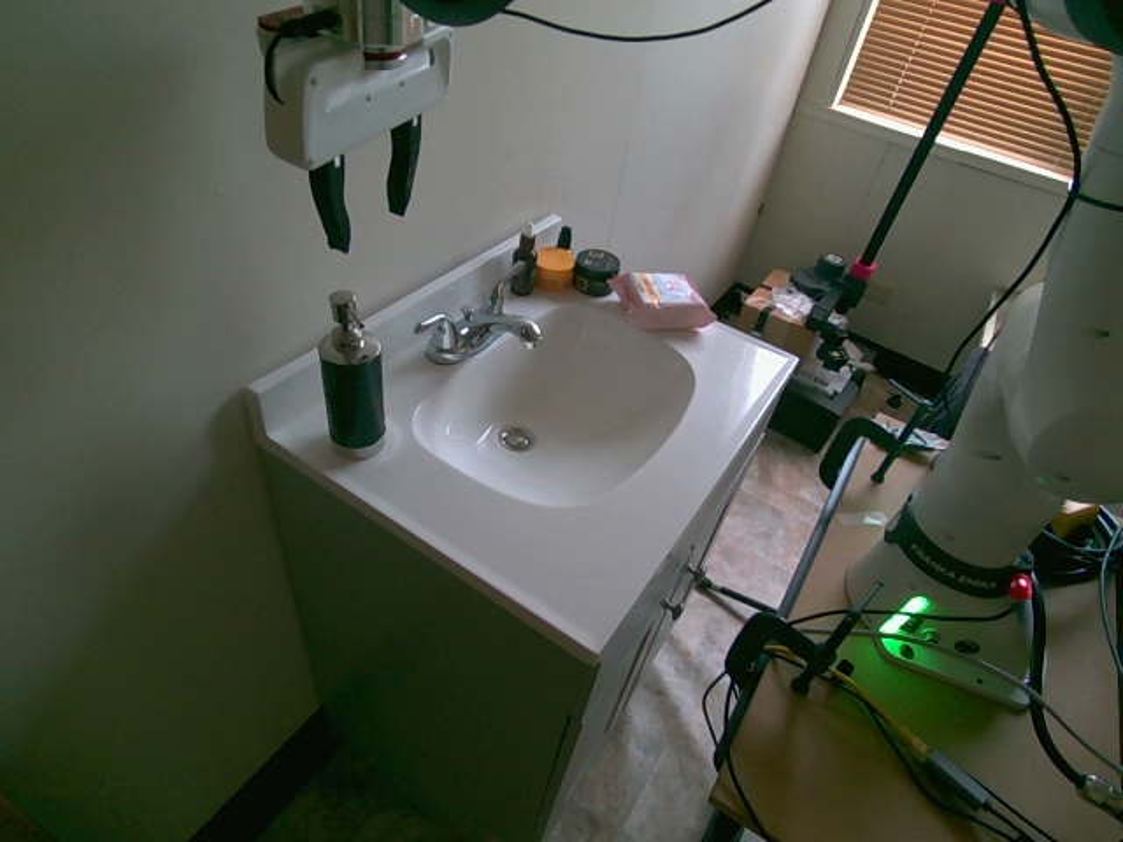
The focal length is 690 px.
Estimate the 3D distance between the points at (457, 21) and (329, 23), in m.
0.135
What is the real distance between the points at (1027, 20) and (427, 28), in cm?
42.0
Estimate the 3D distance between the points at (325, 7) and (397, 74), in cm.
8.8
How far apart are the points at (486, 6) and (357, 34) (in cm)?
14.2
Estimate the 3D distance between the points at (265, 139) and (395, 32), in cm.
12.4
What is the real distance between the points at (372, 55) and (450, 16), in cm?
13.9
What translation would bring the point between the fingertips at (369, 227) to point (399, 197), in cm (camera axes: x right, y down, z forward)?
2.5, -3.3, 1.4
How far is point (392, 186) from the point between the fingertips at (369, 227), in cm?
4.7
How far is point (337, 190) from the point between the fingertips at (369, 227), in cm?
8.2
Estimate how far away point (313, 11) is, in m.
0.497
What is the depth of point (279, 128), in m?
0.500
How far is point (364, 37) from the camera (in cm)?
50.1
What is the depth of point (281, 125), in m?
0.498
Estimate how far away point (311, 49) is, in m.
0.490
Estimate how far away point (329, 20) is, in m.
0.493
